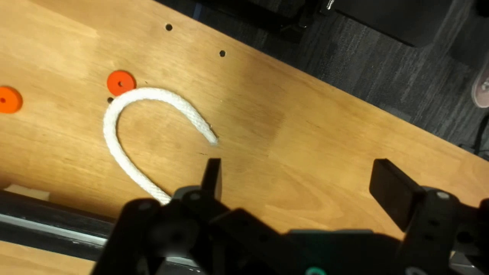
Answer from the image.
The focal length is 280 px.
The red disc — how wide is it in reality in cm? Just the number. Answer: 4.0
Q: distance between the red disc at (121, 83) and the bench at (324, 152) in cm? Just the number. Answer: 32.5
